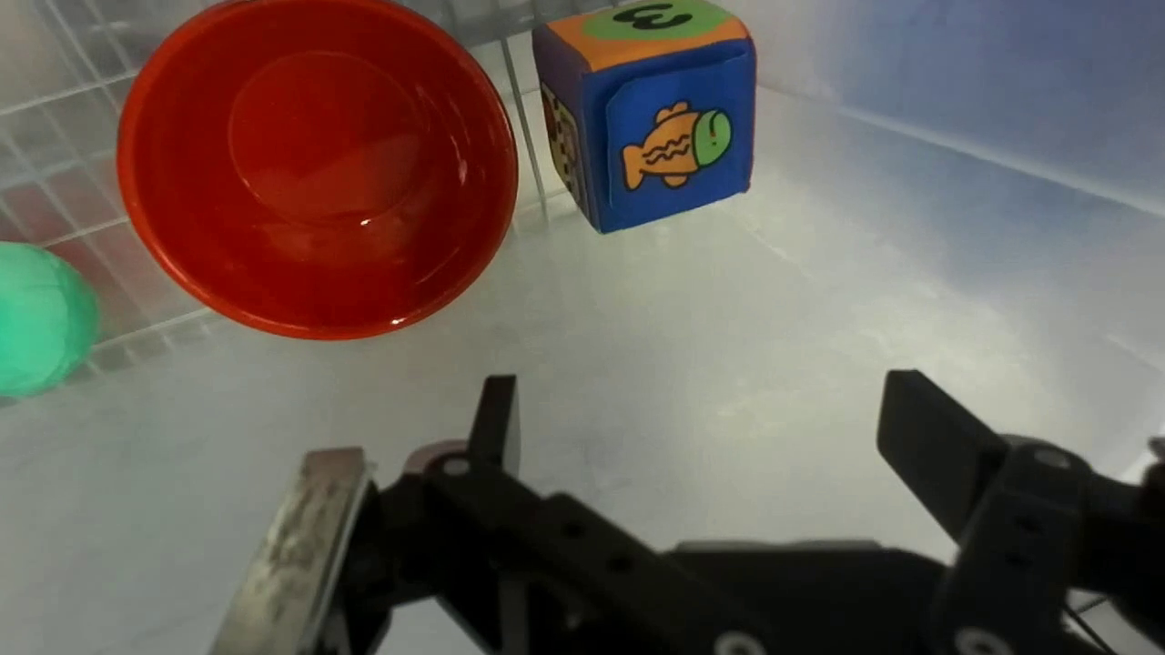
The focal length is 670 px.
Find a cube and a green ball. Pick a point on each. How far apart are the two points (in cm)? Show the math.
Cube: pixel (673, 136), depth ~ 27.2 cm
Green ball: pixel (41, 318), depth ~ 28.9 cm
Gap across the image ~ 28.1 cm
Depth gap = 28.9 - 27.2 = 1.7 cm
Straight-line distance = sqrt(gap across the image**2 + depth gap**2) = sqrt(28.1**2 + 1.7**2) = 28.2 cm
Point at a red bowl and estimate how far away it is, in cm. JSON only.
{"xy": [319, 173], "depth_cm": 32.9}
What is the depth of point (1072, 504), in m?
0.10
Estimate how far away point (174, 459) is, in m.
0.34
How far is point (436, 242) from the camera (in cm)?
33.8
